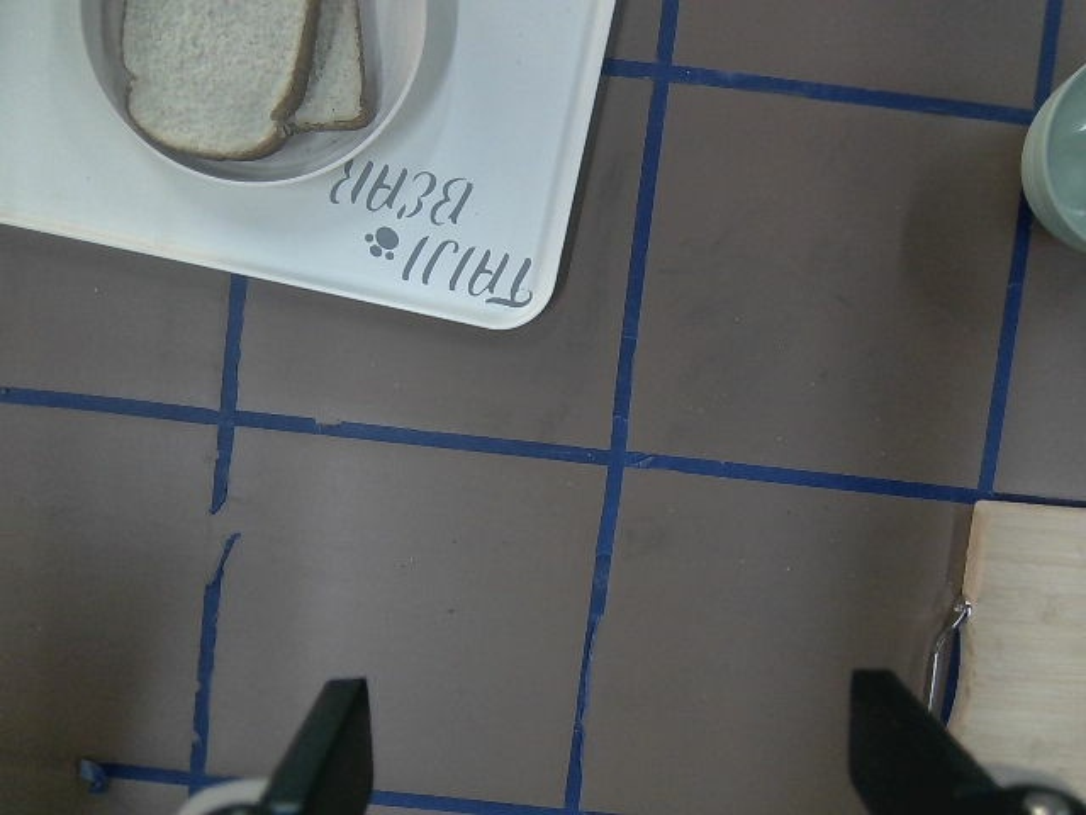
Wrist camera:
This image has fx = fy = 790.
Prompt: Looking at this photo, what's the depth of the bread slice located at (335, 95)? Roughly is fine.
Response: By my estimate, the bread slice located at (335, 95) is 46 centimetres from the camera.

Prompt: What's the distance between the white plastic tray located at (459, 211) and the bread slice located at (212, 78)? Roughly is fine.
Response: The bread slice located at (212, 78) lies at a distance from the white plastic tray located at (459, 211) of about 15 centimetres.

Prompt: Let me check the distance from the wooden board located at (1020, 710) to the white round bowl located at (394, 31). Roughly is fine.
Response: Straight-line distance, the wooden board located at (1020, 710) to the white round bowl located at (394, 31): 57 centimetres.

